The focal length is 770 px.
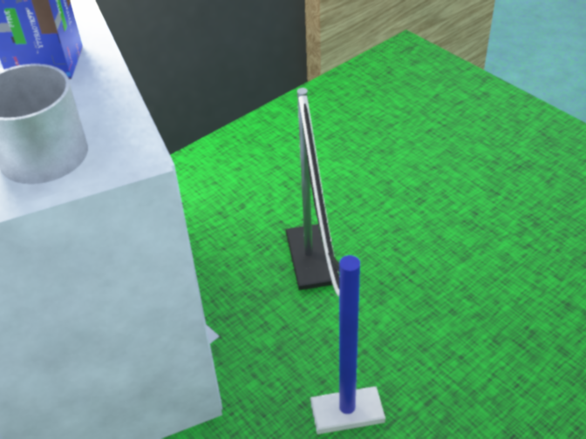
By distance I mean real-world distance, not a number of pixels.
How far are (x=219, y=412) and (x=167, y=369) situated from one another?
0.145 metres

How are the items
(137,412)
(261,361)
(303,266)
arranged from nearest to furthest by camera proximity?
(137,412), (261,361), (303,266)

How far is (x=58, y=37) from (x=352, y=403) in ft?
1.927

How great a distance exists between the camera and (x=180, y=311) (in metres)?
0.883

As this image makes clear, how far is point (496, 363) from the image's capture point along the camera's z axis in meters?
1.102

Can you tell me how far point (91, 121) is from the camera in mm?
804

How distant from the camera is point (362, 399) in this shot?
3.451 feet

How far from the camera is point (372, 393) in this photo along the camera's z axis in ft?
3.471

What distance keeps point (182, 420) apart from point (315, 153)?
39.9cm

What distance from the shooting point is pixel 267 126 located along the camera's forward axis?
4.963 ft

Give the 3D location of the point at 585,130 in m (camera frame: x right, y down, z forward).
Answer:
(0.558, -0.170, 1.465)

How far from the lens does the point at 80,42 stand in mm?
899

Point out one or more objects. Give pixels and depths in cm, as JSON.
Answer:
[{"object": "mug", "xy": [37, 135], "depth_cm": 70.0}]

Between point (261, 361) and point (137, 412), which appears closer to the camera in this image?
point (137, 412)

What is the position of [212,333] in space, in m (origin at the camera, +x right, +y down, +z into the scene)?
(-0.122, 0.172, 1.160)

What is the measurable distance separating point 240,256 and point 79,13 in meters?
0.479

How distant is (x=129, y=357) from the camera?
900mm
